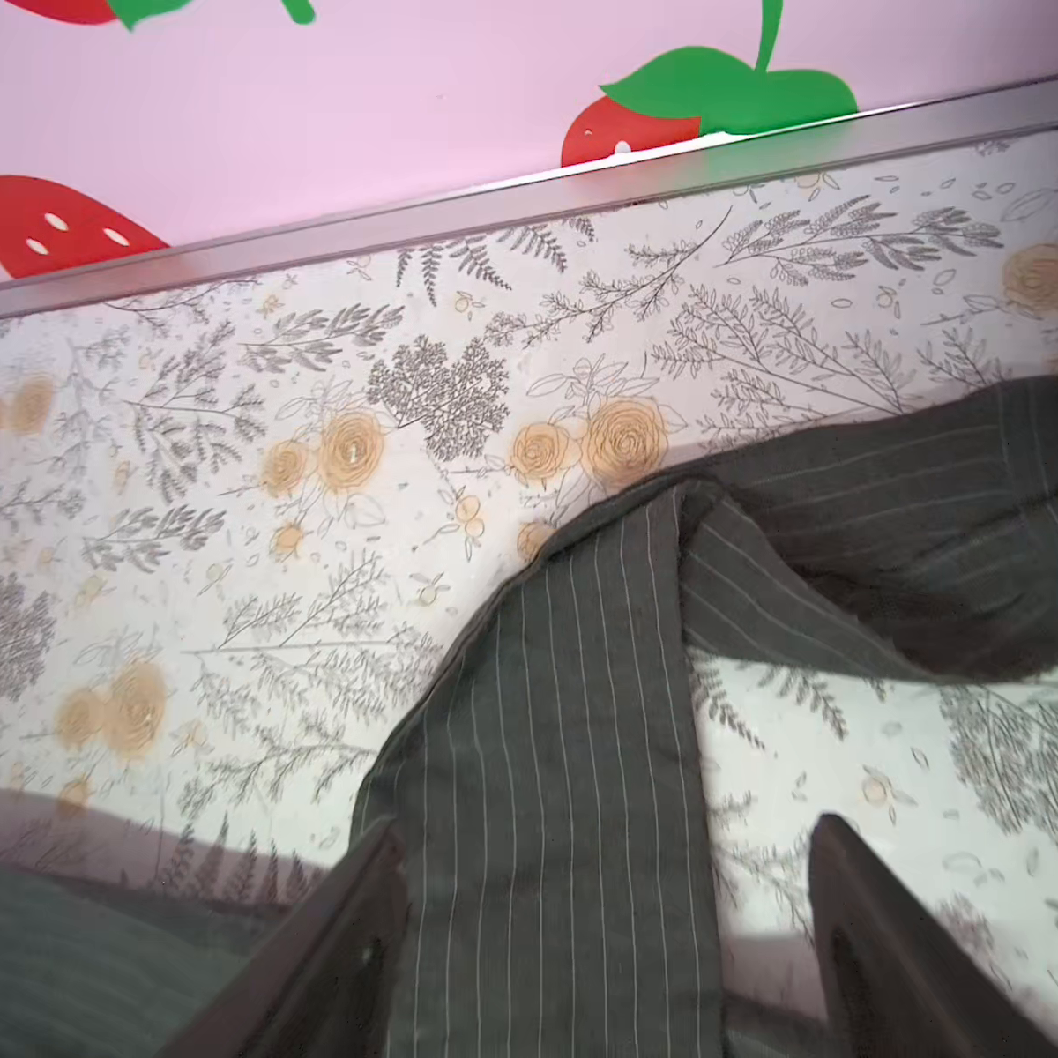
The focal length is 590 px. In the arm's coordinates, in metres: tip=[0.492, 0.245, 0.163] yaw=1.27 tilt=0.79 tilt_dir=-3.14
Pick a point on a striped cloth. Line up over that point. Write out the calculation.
Striped cloth: pixel (896, 548)
Going straight down, the gripper lands at: (710, 762)
Gap right in the image ≈ 0.073 m
Gap up in the image ≈ 0.072 m
Image right, in the arm's axes = (cos(yaw), sin(yaw)) = (cos(1.27), sin(1.27)) = (0.296, 0.955)
Image up, in the arm's axes = (-sin(yaw), cos(yaw)) = (-0.955, 0.296)
Move = gap right × image right + gap up × image up = 0.073 × (0.296, 0.955) + 0.072 × (-0.955, 0.296) = (-0.047, 0.091) m
New position = tip + move = (0.492, 0.245) + (-0.047, 0.091) = (0.445, 0.336) m
Length of the move = √((-0.047)² + 0.091²) = 0.102 m
Lined up to begin with (within 0.02 m)? 0.102 ≥ 0.02, so no
